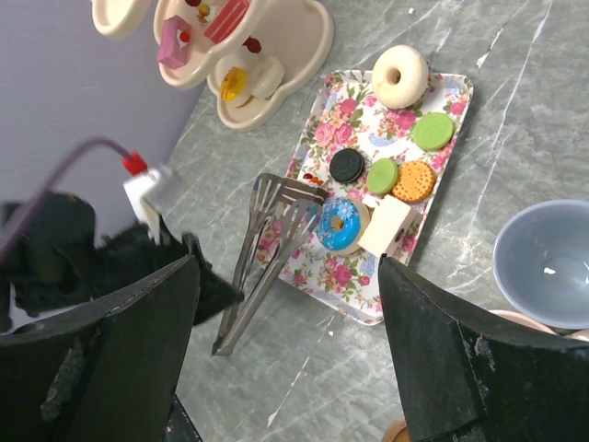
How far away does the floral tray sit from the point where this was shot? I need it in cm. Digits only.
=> 49.3
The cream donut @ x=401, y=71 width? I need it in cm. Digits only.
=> 6.7
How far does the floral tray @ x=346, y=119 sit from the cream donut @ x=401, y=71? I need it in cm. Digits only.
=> 10.5
